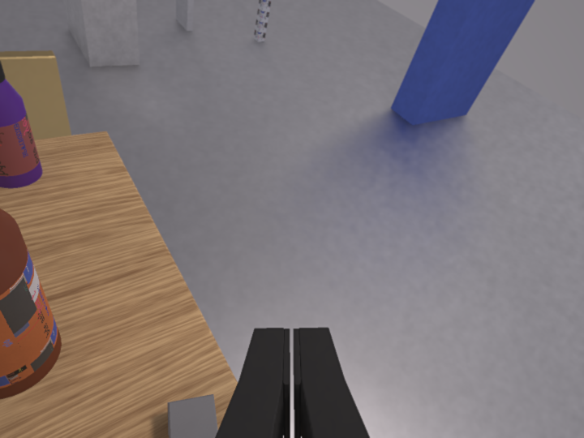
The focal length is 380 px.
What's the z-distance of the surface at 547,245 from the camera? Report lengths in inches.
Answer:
It's about 81.0 inches away.
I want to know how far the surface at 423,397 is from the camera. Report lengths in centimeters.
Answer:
I'd say 128.5 centimeters.
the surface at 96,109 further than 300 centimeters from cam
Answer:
no
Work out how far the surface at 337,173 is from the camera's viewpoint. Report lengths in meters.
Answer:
The surface at 337,173 sits about 2.089 meters away.
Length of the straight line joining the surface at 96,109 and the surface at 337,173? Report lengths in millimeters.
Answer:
Somewhere around 1321 millimeters.
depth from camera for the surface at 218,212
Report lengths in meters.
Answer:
Close to 1.678 meters.
